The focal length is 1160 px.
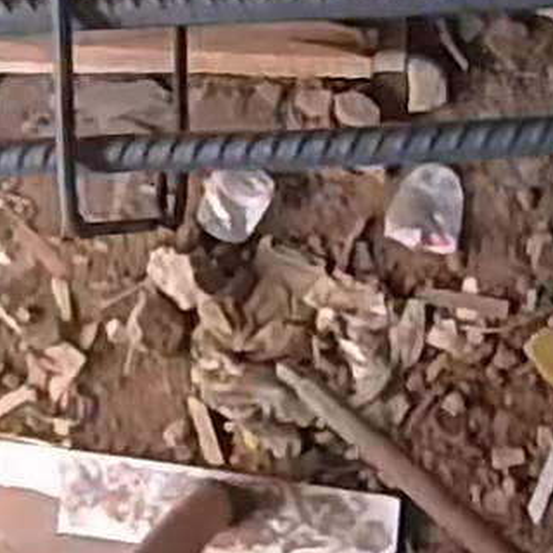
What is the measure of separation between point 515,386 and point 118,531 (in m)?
0.542

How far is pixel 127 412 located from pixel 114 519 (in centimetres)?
13.9

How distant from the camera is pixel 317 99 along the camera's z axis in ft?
4.756

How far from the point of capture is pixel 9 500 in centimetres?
154.0

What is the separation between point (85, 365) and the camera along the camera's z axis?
1.509 meters

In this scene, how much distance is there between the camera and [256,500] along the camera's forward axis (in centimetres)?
146.6

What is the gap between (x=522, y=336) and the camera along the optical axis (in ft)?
4.683

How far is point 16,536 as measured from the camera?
153.4 cm

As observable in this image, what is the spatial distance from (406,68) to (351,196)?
17.1cm

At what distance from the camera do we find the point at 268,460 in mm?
1465

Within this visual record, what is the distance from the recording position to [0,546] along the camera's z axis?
1.542 metres

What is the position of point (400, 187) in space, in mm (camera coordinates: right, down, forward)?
(154, -111, 1440)

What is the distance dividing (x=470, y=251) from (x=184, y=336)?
1.239ft

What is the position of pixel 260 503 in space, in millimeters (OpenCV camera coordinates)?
(-21, 289, 1465)

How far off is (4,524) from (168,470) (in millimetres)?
236

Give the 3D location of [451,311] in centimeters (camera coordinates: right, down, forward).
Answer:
(21.9, 4.4, 143.7)

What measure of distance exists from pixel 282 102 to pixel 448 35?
0.220 m

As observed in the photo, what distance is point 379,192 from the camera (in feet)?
4.753
